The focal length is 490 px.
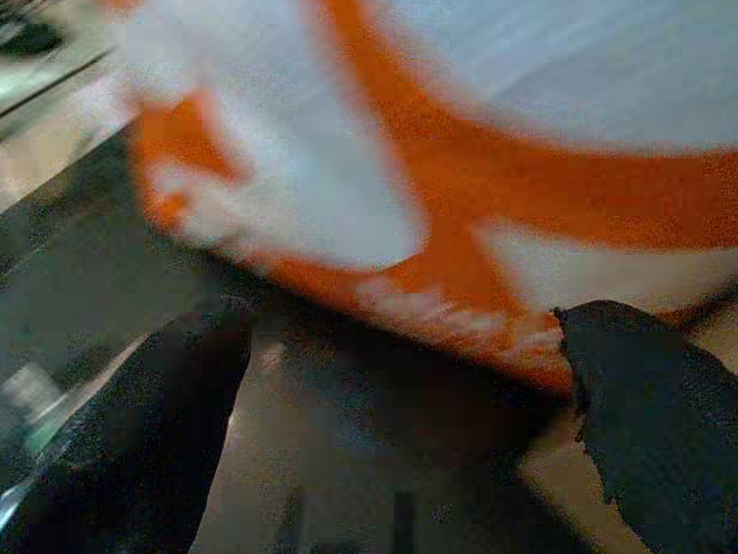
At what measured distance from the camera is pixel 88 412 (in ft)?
0.20

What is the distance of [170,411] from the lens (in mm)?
66

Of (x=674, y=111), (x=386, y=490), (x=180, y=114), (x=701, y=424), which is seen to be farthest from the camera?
(x=386, y=490)

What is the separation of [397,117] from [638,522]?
0.345ft

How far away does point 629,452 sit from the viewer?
0.254 feet

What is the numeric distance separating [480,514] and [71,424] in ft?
0.67

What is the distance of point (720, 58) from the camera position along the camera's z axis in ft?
0.30

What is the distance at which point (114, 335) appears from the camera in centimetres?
26.5

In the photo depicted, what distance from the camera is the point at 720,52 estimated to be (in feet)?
0.30

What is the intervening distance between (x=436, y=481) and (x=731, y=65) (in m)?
0.20

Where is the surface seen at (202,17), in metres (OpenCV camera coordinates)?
(-0.049, -0.076, 0.142)

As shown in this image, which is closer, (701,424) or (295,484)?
(701,424)

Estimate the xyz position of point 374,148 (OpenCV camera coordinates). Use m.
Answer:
(0.002, -0.038, 0.144)

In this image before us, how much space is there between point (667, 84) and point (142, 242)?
282mm

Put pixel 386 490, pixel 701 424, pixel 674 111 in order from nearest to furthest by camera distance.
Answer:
1. pixel 701 424
2. pixel 674 111
3. pixel 386 490

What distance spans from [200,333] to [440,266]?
0.354ft

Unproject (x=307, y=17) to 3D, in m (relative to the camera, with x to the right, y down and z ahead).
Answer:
(-0.016, -0.067, 0.123)

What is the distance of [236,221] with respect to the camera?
0.21 m

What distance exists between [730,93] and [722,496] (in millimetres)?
79

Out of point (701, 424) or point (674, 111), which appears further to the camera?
point (674, 111)

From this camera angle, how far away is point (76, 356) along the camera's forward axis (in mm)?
259

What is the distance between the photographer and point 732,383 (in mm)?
66

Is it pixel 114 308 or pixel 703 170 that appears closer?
pixel 703 170
